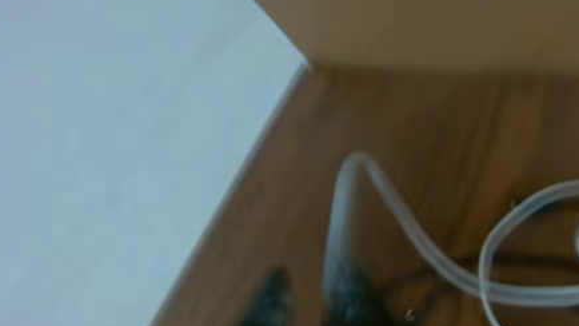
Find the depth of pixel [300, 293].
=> about 0.420m
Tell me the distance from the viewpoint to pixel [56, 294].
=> about 0.463m
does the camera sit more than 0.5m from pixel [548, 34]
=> no
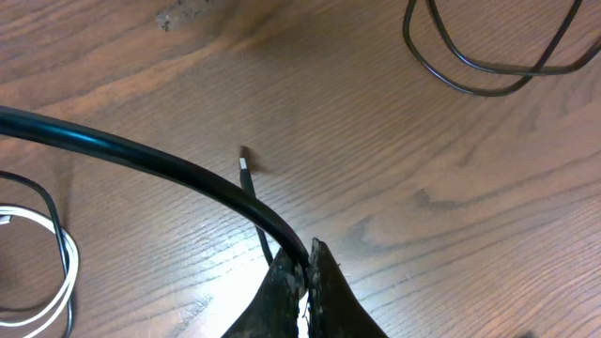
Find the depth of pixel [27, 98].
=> about 0.240m
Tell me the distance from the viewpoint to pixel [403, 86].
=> about 0.271m
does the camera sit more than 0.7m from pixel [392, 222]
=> no
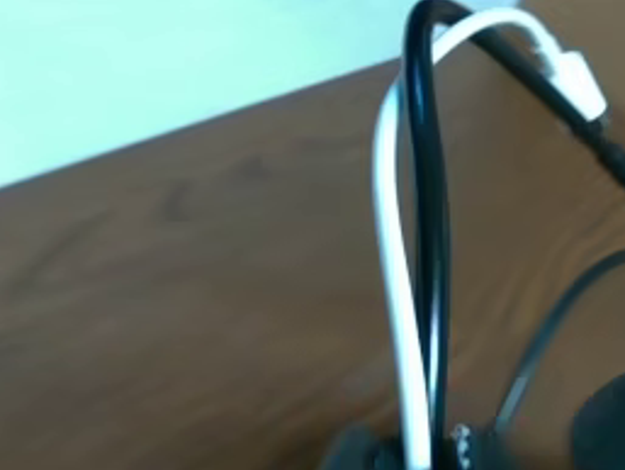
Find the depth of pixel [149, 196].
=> about 0.702m
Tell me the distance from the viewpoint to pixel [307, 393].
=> about 0.586m
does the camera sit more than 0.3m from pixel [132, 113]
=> yes
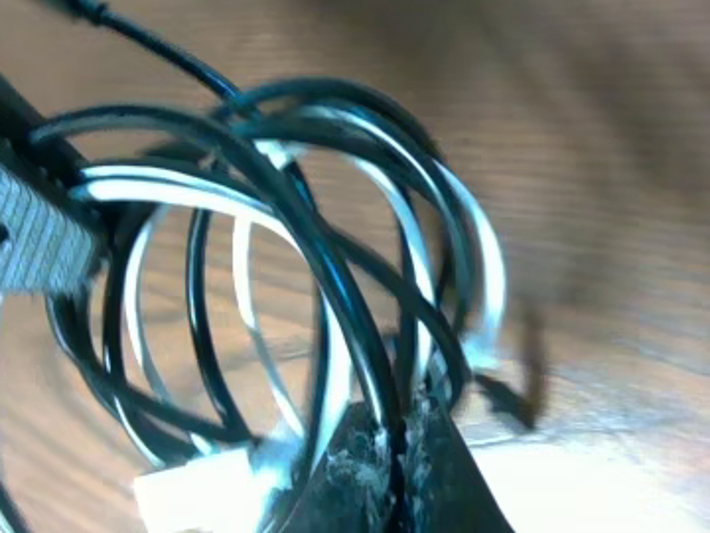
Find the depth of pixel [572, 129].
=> about 0.217m
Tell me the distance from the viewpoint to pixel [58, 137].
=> about 0.128m
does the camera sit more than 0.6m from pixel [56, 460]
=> no
